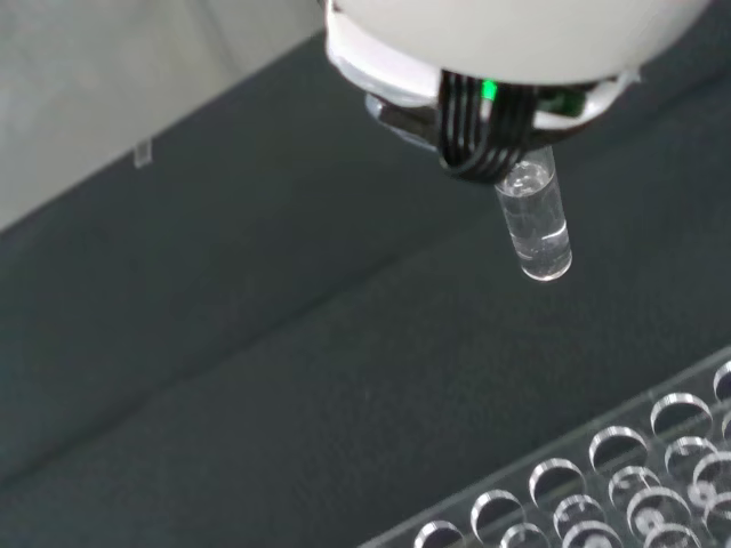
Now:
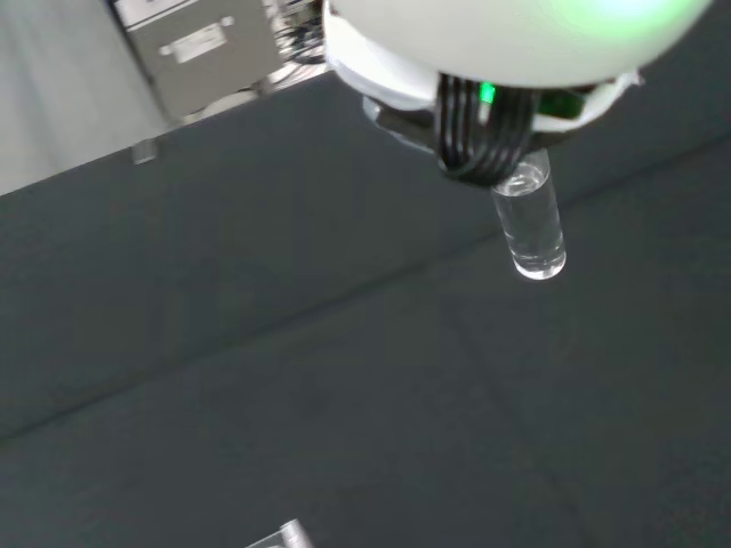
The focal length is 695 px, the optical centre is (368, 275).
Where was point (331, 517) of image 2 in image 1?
out of view
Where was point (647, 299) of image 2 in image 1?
out of view
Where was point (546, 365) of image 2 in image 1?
out of view
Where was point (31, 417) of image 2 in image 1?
[330, 285]
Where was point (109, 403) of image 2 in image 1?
[412, 261]
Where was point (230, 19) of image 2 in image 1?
out of view
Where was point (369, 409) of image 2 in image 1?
out of view
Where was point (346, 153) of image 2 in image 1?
out of view
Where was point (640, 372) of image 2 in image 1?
out of view
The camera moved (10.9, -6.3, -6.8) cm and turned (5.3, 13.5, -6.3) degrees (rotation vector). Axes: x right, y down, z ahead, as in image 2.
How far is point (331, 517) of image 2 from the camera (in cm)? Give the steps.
Match in image 1: out of view, so can't triangulate
Depth by eye ≈ 41.0 cm
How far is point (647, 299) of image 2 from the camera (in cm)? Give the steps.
Match in image 1: out of view, so can't triangulate
Depth by eye ≈ 47.4 cm
